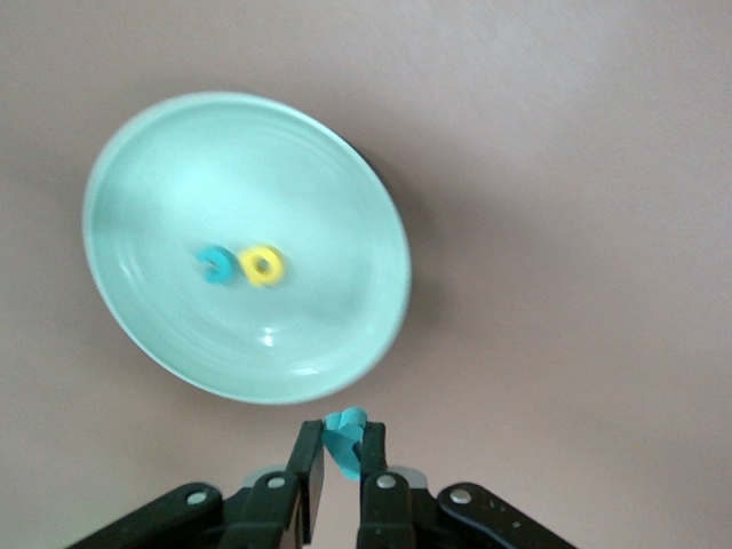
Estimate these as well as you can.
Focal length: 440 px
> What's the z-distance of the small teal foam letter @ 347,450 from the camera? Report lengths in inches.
~5.8 in
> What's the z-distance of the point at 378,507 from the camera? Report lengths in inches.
~4.1 in
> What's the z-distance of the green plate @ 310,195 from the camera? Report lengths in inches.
~10.4 in
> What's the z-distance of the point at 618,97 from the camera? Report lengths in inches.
~9.2 in
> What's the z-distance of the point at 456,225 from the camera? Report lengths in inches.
~10.6 in
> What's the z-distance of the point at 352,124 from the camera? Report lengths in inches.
~9.9 in
